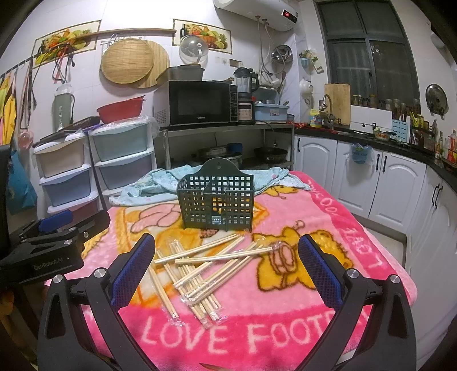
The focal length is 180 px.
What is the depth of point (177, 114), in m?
0.86
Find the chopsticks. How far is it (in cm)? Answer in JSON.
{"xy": [206, 265], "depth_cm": 30.2}
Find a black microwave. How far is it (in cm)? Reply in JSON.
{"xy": [200, 103], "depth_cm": 90.7}
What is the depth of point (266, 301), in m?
0.23
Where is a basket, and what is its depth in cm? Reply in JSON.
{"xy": [216, 197], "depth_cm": 38.9}
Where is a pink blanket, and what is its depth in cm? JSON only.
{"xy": [328, 217], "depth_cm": 42.2}
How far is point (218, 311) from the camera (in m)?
0.22
